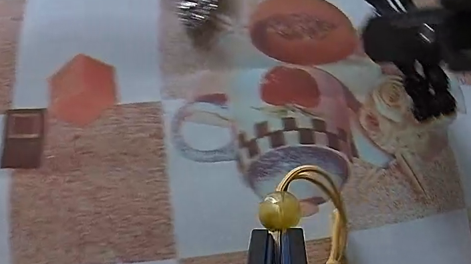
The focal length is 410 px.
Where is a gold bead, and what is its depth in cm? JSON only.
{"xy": [279, 210], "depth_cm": 12.8}
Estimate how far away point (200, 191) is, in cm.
15.5
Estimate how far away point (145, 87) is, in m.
0.164
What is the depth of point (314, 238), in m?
0.159
